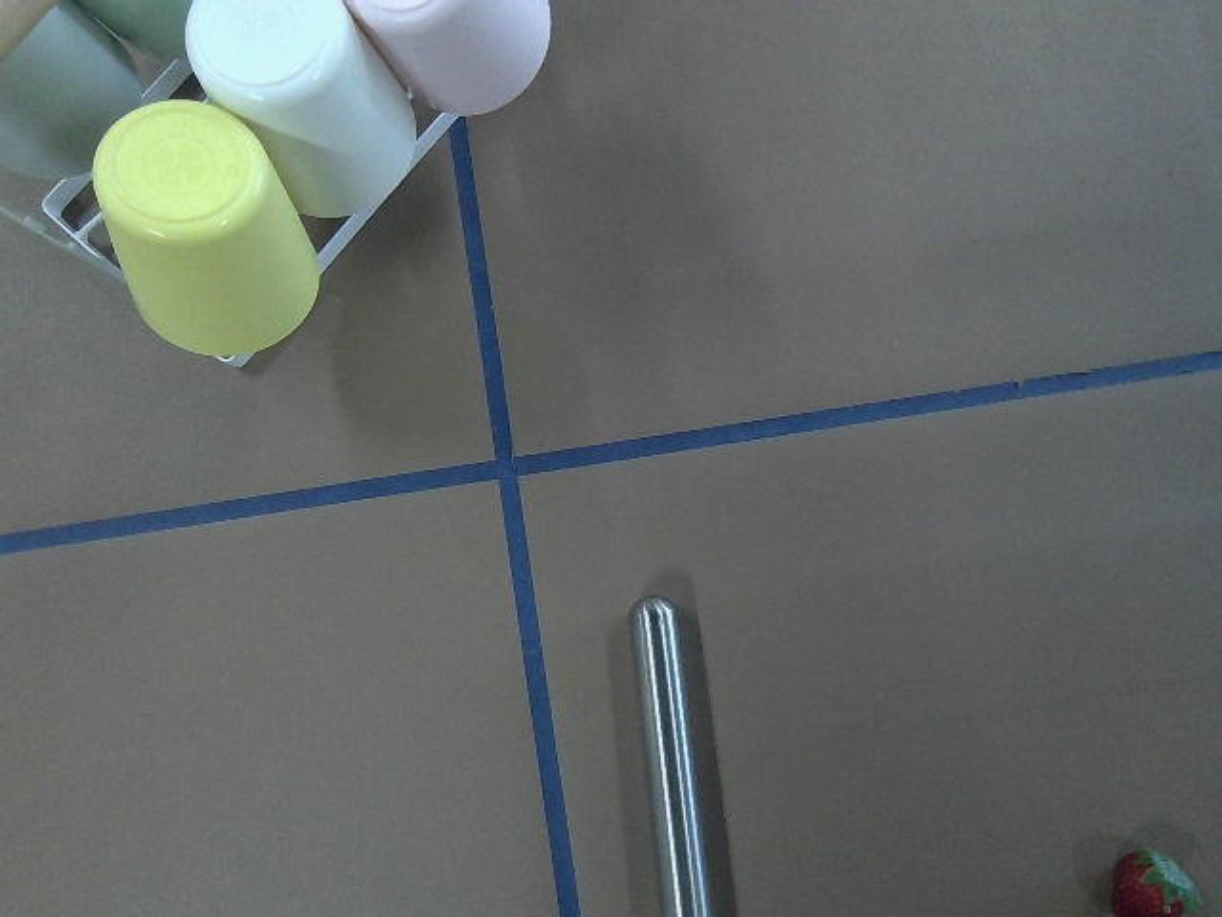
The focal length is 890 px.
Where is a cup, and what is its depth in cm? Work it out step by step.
Location: (291, 65)
Edge pixels: (251, 127), (368, 45)
Apparent span = √((368 − 251)² + (127 − 45)²) = 143 px
Physical span ≈ 5.3 cm
Depth = focal length × physical span / apparent span = 890 × 5.3 / 143 = 33.0 cm
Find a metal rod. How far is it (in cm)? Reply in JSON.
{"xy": [655, 619], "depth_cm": 42.6}
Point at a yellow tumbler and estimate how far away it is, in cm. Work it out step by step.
Location: (218, 262)
Edge pixels: (149, 106), (257, 350)
Apparent span = √((257 − 149)² + (350 − 106)²) = 267 px
Physical span ≈ 9.9 cm
Depth = focal length × physical span / apparent span = 890 × 9.9 / 267 = 33.0 cm
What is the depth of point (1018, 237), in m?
0.463
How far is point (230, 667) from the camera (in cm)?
43.7
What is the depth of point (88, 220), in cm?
45.9
